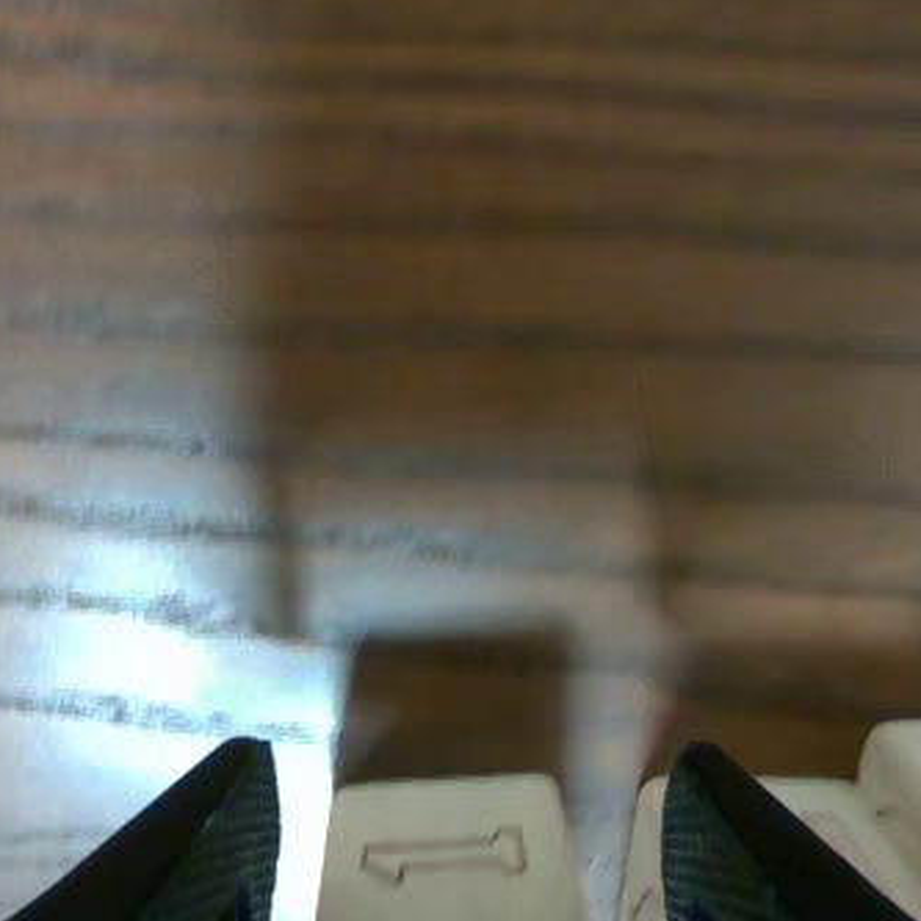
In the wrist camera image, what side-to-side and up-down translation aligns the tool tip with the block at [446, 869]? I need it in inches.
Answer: Left: 0.0 inches, down: 0.4 inches.
